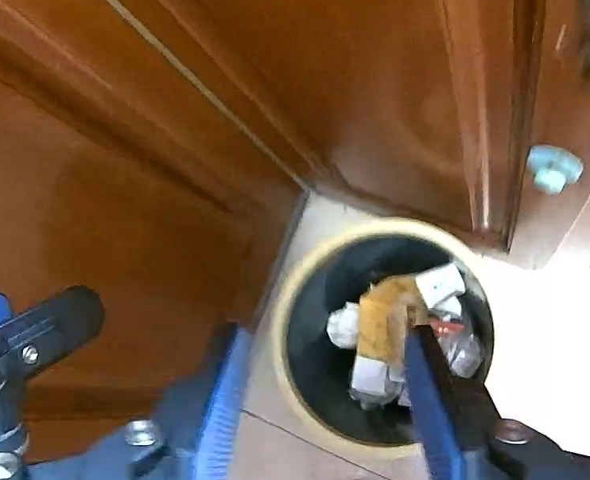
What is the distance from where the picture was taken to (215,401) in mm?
91

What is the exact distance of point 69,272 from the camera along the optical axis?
41.1cm

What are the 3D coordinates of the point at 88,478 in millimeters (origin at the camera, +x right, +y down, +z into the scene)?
(-32, 36, 67)

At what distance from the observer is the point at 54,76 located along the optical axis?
333mm

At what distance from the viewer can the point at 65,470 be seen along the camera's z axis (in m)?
0.071

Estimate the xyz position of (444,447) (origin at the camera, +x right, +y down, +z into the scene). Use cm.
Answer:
(2.5, 3.5, 7.8)

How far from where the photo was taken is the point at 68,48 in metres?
0.333

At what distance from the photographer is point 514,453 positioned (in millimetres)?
67

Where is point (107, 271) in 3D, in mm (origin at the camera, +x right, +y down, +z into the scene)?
(-178, 31, 459)

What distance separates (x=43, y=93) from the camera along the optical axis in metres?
0.329

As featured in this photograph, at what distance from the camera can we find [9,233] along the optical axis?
340 millimetres

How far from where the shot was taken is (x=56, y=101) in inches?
13.54
